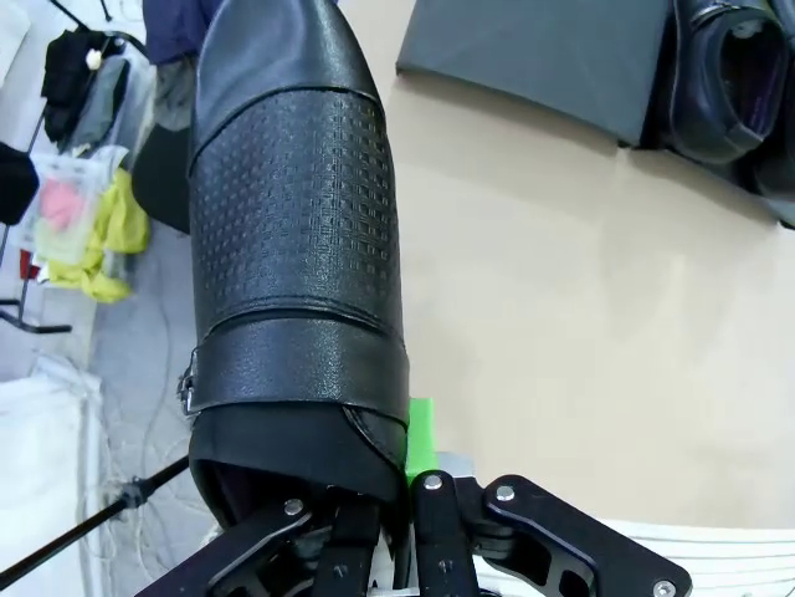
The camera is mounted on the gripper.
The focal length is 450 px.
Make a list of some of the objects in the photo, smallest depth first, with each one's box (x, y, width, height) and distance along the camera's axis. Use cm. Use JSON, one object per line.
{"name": "bright green object", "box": [405, 398, 33, 86], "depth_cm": 12.5}
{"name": "dark blue cloth", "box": [143, 0, 81, 65], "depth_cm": 71.1}
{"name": "clear plastic bag", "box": [26, 155, 82, 110], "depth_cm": 115.0}
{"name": "yellow cloth", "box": [48, 169, 101, 133], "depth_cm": 119.3}
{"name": "black metal rod", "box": [0, 300, 72, 35], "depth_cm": 124.7}

